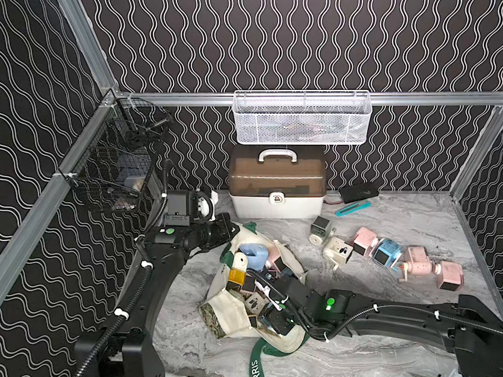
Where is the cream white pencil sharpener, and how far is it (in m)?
(336, 251), 1.003 m
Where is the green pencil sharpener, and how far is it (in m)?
(320, 228), 1.015 m
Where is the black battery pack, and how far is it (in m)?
(354, 193), 1.201 m
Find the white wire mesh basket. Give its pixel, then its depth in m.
(323, 117), 1.035 m
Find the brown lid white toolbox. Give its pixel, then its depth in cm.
(275, 181), 108.6 cm
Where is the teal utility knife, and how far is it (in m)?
(349, 208), 1.170 m
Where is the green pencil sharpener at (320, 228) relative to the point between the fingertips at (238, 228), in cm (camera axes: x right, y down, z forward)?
23.6, -0.1, 18.1
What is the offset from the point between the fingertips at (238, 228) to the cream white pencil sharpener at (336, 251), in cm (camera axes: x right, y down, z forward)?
28.6, 7.3, 16.9
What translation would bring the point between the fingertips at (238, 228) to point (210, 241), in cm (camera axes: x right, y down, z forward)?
-4.6, 2.8, -11.6
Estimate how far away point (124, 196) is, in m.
0.81
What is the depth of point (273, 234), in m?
1.11
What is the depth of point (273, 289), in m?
0.58
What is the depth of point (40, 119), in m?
0.67
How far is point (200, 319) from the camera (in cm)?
90.3
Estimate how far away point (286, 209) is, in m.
1.10
